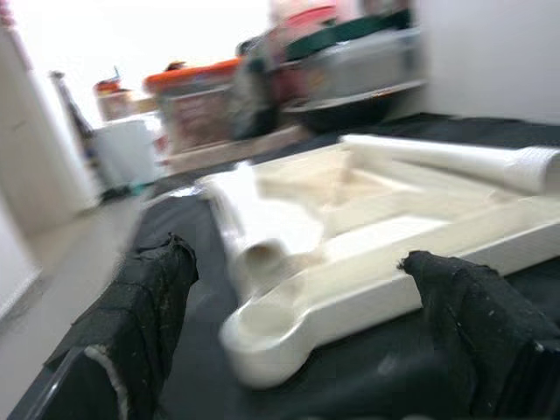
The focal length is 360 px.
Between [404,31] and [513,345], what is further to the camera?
[404,31]

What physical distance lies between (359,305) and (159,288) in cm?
21.8

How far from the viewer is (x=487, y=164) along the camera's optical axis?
0.405 meters

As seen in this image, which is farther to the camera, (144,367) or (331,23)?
(331,23)

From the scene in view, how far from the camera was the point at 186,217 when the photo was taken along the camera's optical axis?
1.960ft

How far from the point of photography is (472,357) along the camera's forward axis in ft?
0.243

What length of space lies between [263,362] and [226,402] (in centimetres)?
3.8

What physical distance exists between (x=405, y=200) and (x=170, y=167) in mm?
1034

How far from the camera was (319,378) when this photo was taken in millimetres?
249

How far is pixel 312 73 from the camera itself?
109.6 cm

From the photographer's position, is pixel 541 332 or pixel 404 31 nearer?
pixel 541 332

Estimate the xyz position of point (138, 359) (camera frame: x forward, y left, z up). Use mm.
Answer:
(69, 28, -29)

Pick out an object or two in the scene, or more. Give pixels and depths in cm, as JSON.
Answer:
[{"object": "round corner socket", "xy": [262, 328], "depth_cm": 25.7}]

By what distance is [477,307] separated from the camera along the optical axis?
0.073 meters

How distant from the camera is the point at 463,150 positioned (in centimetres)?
44.7

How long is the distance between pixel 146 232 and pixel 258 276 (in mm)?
326

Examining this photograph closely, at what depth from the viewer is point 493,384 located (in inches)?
2.68

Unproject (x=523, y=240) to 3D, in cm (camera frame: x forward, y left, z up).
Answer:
(29.5, -20.1, -2.5)
